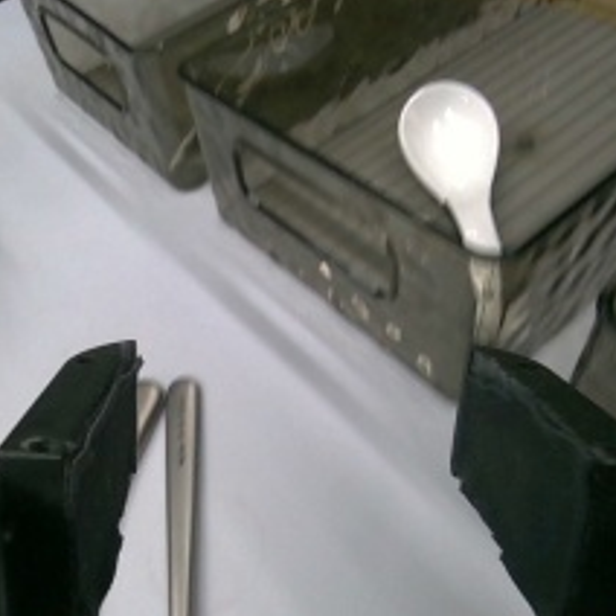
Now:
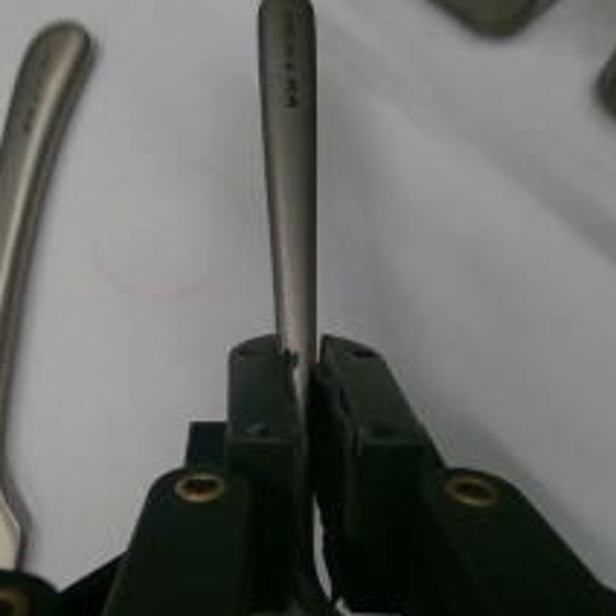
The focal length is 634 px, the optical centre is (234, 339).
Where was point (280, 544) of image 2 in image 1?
on the gripper
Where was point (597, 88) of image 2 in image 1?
hidden
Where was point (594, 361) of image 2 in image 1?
out of view
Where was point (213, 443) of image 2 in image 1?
on the gripper
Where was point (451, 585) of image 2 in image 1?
on the gripper
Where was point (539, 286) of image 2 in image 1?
out of view
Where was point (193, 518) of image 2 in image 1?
on the gripper
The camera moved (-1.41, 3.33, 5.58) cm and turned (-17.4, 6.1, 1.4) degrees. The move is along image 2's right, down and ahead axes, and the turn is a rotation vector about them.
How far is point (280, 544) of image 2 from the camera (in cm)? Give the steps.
In image 1: it moves with the camera, so can't triangulate
Estimated depth ≈ 7.4 cm
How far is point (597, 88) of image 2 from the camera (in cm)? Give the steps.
In image 1: hidden, so can't triangulate
Estimated depth ≈ 15.8 cm
